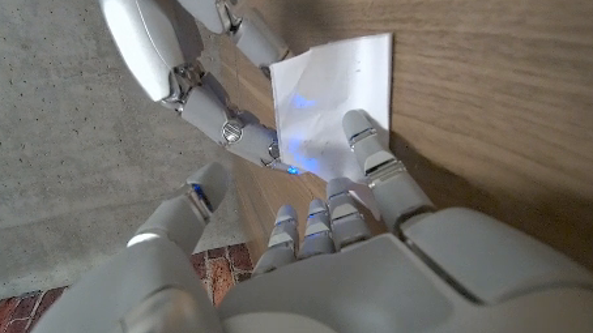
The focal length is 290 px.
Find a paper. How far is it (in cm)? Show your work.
Pixel: (329, 80)
Edges: (274, 107), (388, 107)
Apparent span = 388 − 274 = 114 px
Physical span ≈ 6.9 cm
Depth = focal length × physical span ÷ apparent span = 290 × 6.9 ÷ 114 = 17.6 cm
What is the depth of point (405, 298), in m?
0.06
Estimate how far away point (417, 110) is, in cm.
15.1
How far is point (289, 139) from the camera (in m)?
0.20
